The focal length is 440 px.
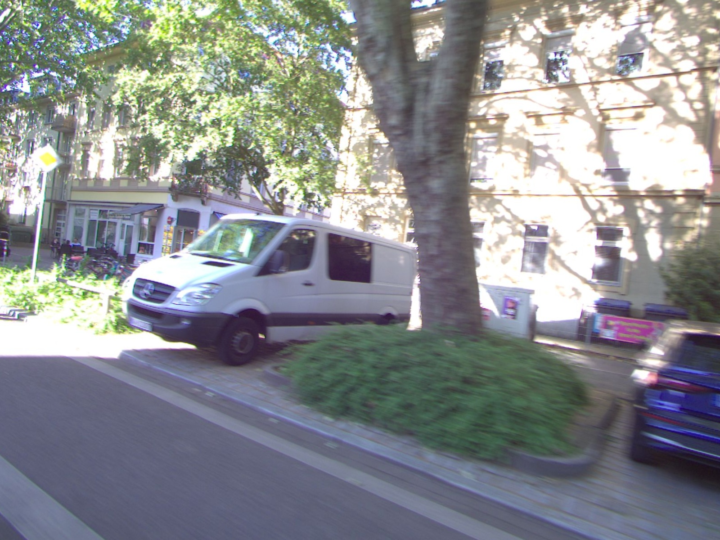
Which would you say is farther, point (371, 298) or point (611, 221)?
point (611, 221)

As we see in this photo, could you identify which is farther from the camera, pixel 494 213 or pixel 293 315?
pixel 494 213

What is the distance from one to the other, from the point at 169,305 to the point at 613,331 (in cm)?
1055

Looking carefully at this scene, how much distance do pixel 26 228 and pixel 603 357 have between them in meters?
47.0

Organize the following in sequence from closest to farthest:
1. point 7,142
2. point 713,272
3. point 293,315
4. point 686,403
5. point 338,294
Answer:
1. point 686,403
2. point 293,315
3. point 338,294
4. point 713,272
5. point 7,142

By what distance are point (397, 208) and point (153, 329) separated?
46.9 feet

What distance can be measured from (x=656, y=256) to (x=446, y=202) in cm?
1178

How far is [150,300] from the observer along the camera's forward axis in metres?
6.18

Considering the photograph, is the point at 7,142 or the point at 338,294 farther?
the point at 7,142

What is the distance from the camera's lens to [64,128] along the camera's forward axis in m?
36.6

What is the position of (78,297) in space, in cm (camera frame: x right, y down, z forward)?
(-528, 51, 871)

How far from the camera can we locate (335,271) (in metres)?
7.89

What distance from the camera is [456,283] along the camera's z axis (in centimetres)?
555

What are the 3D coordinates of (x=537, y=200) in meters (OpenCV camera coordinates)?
(6.48, -2.44, 15.92)

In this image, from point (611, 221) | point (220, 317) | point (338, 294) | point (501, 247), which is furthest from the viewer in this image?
point (501, 247)

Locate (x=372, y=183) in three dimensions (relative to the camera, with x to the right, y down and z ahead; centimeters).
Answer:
(62, -377, 2038)

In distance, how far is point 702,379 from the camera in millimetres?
3573

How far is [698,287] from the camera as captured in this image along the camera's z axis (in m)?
10.4

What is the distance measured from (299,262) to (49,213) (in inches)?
1559

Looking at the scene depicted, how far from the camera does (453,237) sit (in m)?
5.43

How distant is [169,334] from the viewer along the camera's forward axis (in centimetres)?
591

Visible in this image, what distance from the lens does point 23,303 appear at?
8.72m

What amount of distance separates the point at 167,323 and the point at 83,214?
34947 millimetres
